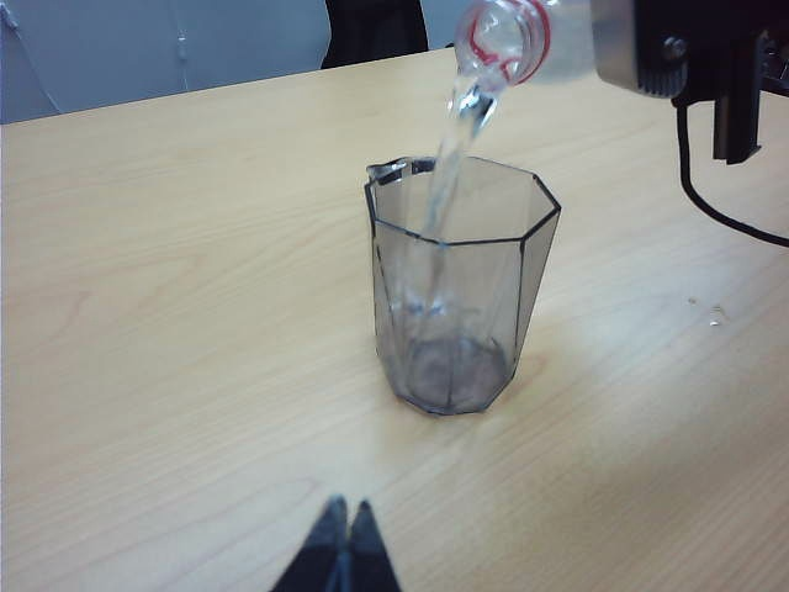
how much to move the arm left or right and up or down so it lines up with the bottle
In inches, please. right 1.8, up 2.4
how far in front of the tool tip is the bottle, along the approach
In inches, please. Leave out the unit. 6.2
